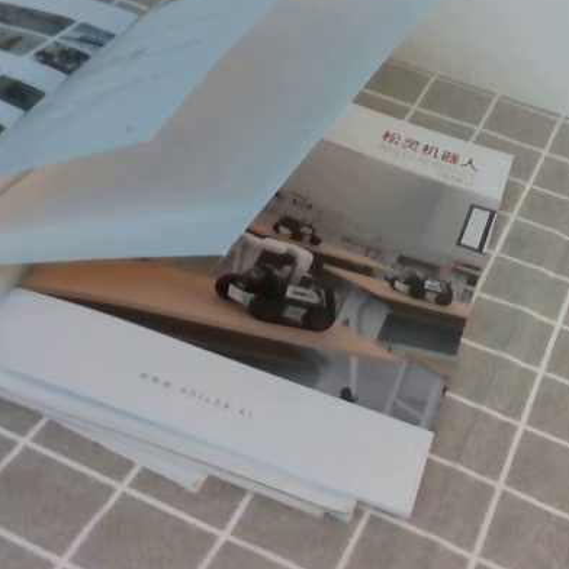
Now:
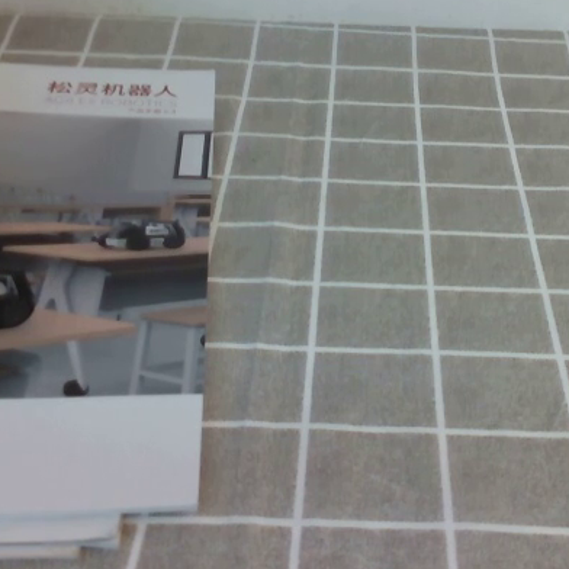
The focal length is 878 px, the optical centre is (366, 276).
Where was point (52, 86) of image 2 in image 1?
[386, 135]
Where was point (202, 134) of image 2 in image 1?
[488, 211]
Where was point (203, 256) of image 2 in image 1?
[462, 320]
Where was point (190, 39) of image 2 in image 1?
[501, 117]
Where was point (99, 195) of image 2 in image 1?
[399, 242]
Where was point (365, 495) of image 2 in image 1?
[529, 557]
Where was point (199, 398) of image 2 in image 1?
[431, 435]
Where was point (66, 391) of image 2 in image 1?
[342, 394]
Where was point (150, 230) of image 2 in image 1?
[428, 284]
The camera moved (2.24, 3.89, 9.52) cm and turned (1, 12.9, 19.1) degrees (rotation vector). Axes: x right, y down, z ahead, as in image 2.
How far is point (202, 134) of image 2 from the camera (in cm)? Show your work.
In image 1: (488, 211)
Lens distortion: small
Corrected for the turn = (488, 211) rotated by (-1, -12.9, -19.1) degrees = (268, 223)
Disparity in y = 223 - 134 = 89 px
Pixels from centre = 223 - 276 = -53 px
Depth = (focal length · move down - pixels from centre · move ahead) / disparity = (878 · 3.89 - (-53) · 9.52) / 89 = (3415.42 - (-504.56)) / 89 = 3919.98 / 89 = 44.0 cm
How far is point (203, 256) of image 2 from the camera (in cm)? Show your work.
In image 1: (462, 320)
Lens distortion: small
Corrected for the turn = (462, 320) rotated by (-1, -12.9, -19.1) degrees = (279, 334)
Disparity in y = 334 - 256 = 78 px
Pixels from centre = 334 - 276 = 58 px
Depth = (focal length · move down - pixels from centre · move ahead) / disparity = (878 · 3.89 - 58 · 9.52) / 78 = (3415.42 - 552.16) / 78 = 2863.26 / 78 = 36.7 cm
